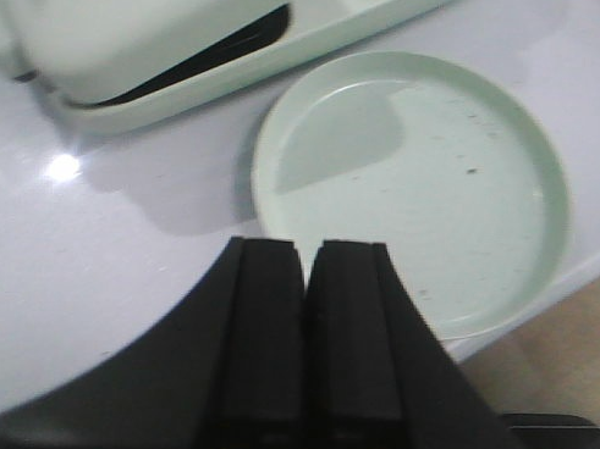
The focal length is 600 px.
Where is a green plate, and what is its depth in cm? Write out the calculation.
Pixel: (398, 149)
Edges: (271, 111), (560, 257)
Apparent size = √((560 - 271)² + (257 - 111)²) = 324 px
Real size ≈ 18.8 cm
Depth = focal length · real size / apparent size = 600 · 18.8 / 324 = 34.8 cm
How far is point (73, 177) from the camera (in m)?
0.370
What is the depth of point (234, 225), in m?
0.360
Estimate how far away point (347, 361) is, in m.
0.078
